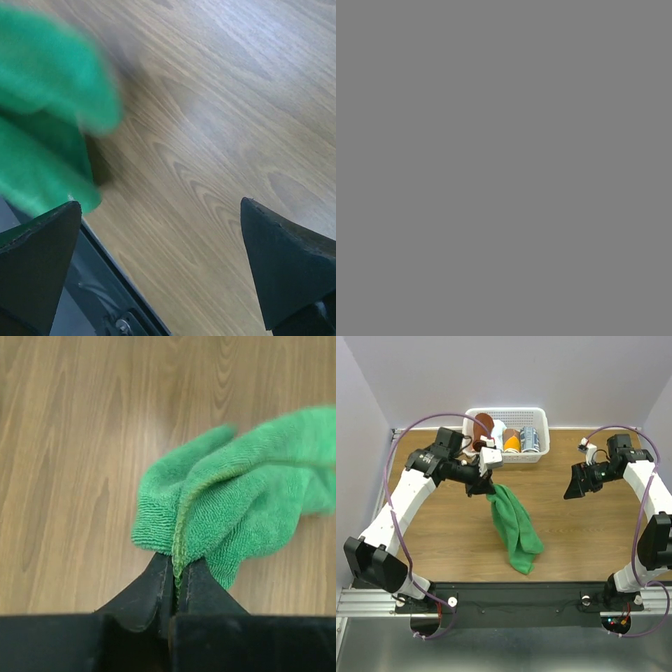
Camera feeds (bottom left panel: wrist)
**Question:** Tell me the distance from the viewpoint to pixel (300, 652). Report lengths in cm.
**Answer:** Maybe 3.0 centimetres.

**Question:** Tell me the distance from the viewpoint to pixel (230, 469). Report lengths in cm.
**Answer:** Maybe 14.5 centimetres.

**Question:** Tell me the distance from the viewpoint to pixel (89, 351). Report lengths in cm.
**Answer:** Maybe 45.7 centimetres.

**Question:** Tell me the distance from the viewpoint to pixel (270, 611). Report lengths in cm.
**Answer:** Maybe 39.5 centimetres.

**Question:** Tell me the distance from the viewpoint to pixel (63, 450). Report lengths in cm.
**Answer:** Maybe 43.8 centimetres.

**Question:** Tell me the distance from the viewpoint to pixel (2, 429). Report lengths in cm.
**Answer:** Maybe 44.8 centimetres.

